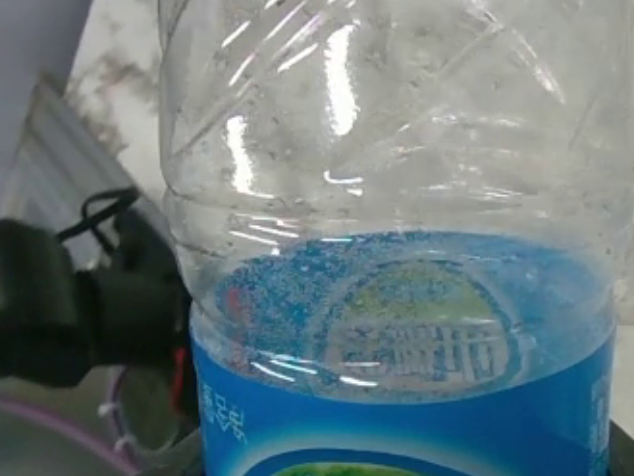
**Question:** How much is the distance from the point at (137, 137) to the point at (313, 409), in mm?
**Answer:** 579 mm.

**Question:** How much is the distance from the point at (230, 141) to the point at (365, 430), in mm?
**Answer:** 35 mm.

**Question:** How much is the distance from the point at (575, 309) to the point at (24, 137), in mm?
**Answer:** 763 mm.

**Question:** How far away does the point at (230, 141) sit from the point where this was shot, in mm?
**Answer:** 96 mm.

